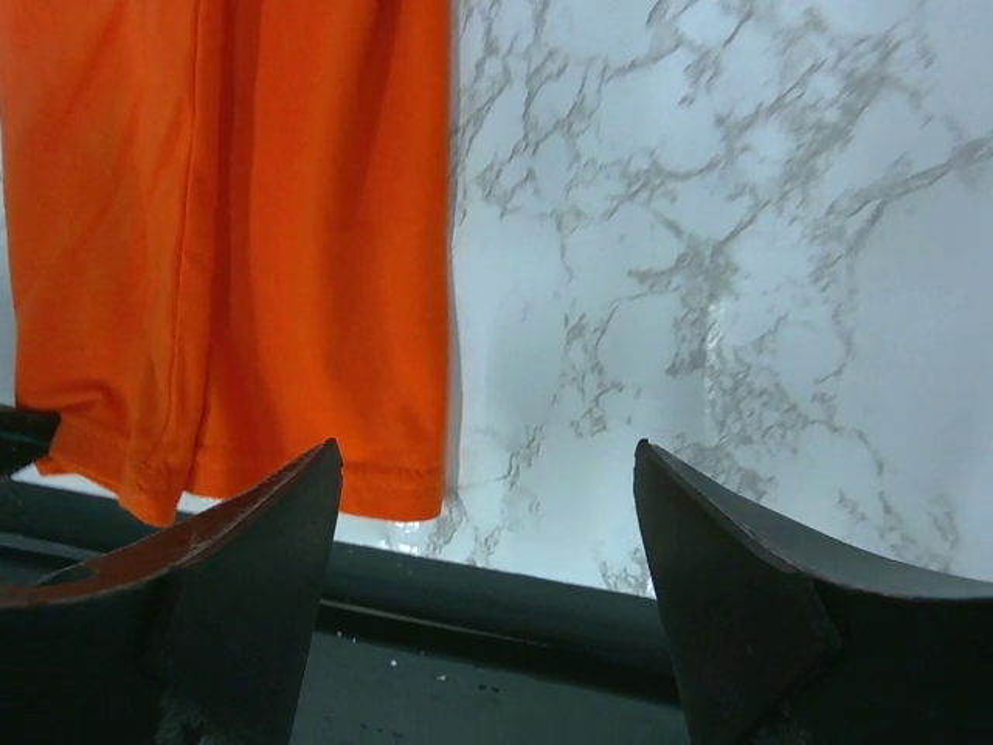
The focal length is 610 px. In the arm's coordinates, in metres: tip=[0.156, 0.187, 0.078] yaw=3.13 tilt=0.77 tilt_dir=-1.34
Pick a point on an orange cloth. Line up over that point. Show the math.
Orange cloth: pixel (225, 166)
Where the gripper would land: (530, 409)
Gap right in the image ≈ -0.102 m
Gap up in the image ≈ 0.085 m
Image right, in the arm's axes = (cos(yaw), sin(yaw)) = (cos(3.13), sin(3.13)) = (-1.000, 0.012)
Image up, in the arm's axes = (-sin(yaw), cos(yaw)) = (-0.012, -1.000)
Move = gap right * image right + gap up * image up = -0.102 * (-1.000, 0.012) + 0.085 * (-0.012, -1.000) = (0.101, -0.086) m
Target = tip + move = (0.156, 0.187) + (0.101, -0.086) = (0.257, 0.101) m
Length of the move = sqrt(0.101^2 + (-0.086)^2) = 0.133 m
Lined up before the move (within 0.02 m)? 0.133 >= 0.02, so no
